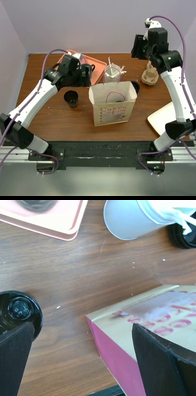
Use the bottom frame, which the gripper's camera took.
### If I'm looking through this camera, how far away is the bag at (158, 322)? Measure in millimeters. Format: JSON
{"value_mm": 221}

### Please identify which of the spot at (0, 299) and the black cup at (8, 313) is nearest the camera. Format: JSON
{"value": "spot at (0, 299)"}

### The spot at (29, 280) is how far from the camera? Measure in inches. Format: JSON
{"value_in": 13.2}

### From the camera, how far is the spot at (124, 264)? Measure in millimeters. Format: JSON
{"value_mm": 389}

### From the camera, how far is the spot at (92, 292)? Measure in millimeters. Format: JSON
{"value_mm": 377}

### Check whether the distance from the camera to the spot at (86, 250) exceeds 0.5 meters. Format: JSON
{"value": false}

